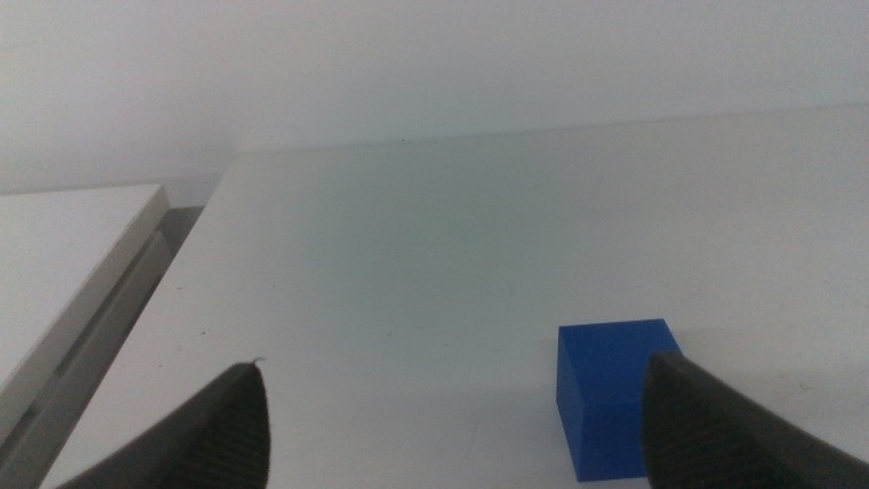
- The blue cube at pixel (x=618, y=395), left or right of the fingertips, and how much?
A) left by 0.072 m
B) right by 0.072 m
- B
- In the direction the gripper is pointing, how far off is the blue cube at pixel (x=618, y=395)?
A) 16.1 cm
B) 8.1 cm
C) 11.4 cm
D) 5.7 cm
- C
